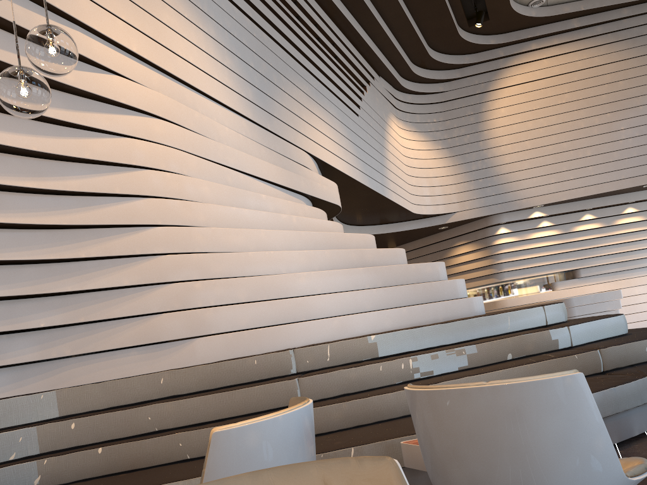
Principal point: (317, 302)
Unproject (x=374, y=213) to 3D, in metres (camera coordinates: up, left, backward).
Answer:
(1.53, -0.99, -9.60)

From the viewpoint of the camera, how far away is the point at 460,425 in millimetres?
1568

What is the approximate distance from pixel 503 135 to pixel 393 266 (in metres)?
7.26

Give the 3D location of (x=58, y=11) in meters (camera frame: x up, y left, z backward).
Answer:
(1.55, 1.37, -2.96)

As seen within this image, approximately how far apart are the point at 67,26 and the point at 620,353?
13.4 ft

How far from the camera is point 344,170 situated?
6.84 meters

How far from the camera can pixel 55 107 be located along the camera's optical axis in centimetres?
301

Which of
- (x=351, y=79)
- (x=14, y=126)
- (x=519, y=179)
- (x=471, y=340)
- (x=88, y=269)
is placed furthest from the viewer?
(x=519, y=179)

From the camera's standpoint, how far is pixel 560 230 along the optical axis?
1096 centimetres

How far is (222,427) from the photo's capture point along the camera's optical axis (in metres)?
1.53

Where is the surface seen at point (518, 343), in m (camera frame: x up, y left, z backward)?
(-0.30, -1.47, -4.08)

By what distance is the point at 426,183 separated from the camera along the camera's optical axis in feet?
34.6

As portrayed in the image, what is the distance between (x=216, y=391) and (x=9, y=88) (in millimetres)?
2048

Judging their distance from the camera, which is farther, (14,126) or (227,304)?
(227,304)

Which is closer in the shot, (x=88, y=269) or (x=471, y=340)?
(x=88, y=269)

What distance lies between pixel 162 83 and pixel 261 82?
1.58m

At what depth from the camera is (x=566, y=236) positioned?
1103cm

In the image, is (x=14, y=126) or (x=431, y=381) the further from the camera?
(x=431, y=381)

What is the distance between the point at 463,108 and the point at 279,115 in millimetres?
6558

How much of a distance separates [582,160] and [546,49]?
7.18ft

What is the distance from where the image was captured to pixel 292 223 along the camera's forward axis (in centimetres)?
455

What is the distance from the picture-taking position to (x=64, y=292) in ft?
10.6

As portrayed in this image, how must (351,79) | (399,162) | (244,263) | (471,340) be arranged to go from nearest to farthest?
(244,263) < (471,340) < (351,79) < (399,162)
